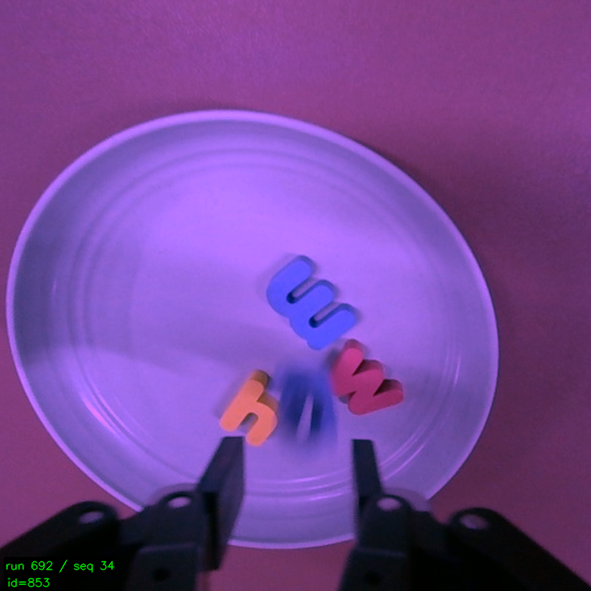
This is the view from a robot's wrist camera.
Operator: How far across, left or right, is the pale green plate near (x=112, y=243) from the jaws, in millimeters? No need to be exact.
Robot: left 79
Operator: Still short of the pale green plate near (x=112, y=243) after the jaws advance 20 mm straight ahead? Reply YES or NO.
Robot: YES
